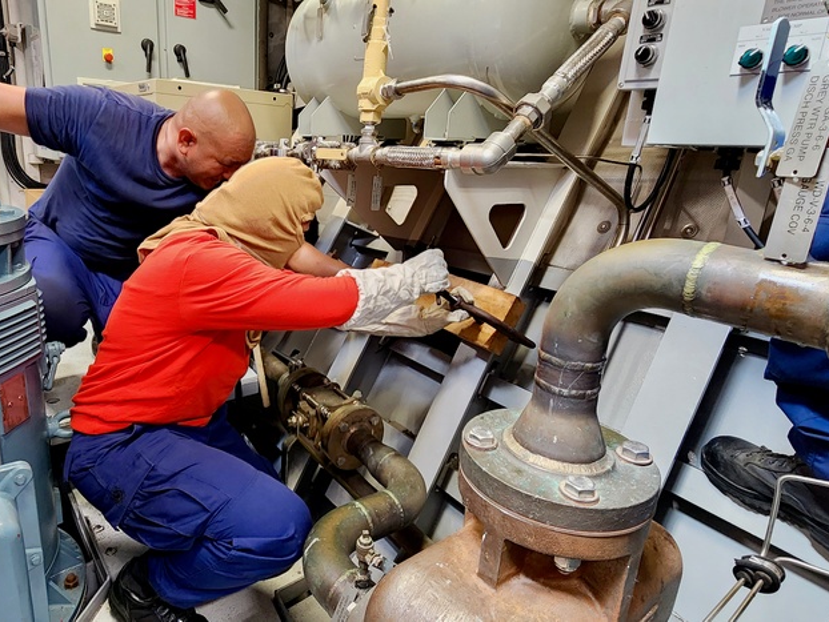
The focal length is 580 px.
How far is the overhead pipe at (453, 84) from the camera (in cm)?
123.4
